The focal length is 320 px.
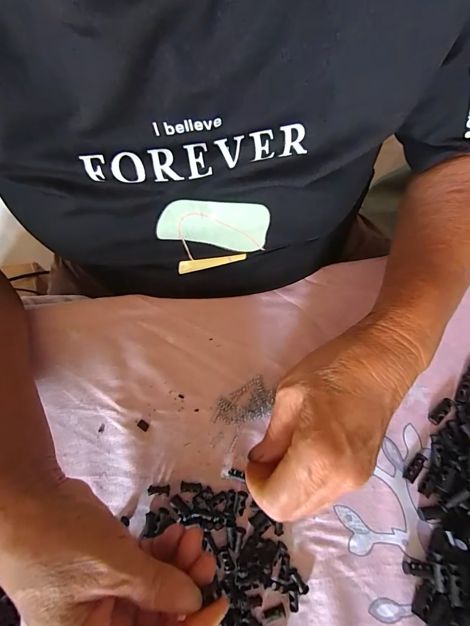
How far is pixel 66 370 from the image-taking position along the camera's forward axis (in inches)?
10.89

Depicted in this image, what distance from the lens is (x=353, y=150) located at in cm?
19.0

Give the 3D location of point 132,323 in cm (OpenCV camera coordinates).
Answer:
(-9.1, 0.9, 28.8)

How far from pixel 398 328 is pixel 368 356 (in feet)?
0.087

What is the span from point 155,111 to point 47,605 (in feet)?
0.833

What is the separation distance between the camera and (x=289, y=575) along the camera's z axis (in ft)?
0.792

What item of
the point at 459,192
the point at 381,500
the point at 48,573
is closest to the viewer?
the point at 48,573

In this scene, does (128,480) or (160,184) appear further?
(128,480)

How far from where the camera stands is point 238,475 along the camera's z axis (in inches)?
10.11

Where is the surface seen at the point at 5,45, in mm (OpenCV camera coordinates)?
(-98, -114, 139)

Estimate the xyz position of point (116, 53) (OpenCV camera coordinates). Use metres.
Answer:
(-0.051, -0.111, 0.139)

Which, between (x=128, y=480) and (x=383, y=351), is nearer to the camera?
(x=383, y=351)

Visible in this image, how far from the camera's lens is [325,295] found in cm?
30.0

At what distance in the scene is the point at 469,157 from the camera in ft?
0.785

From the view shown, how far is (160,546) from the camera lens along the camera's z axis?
0.712ft

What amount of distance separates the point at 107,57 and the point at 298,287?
216 mm

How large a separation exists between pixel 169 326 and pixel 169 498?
13.8 centimetres

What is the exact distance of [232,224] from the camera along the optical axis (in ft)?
0.749

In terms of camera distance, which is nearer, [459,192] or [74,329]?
[459,192]

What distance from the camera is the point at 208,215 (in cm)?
22.2

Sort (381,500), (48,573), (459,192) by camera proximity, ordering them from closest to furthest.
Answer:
1. (48,573)
2. (459,192)
3. (381,500)

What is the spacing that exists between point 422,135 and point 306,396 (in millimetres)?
211

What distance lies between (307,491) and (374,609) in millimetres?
150
